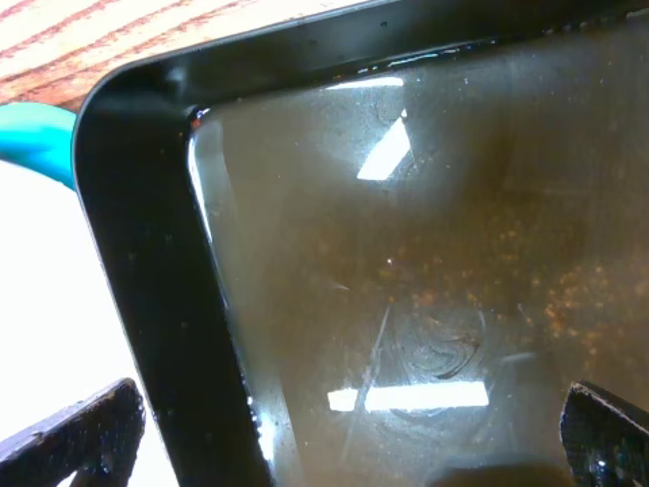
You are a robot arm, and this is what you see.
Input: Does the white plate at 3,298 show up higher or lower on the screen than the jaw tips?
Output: higher
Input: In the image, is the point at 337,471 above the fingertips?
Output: no
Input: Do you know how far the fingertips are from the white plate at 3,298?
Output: 16.4 cm
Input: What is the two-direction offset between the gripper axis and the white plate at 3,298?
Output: 14.2 cm to the left, 2.3 cm down
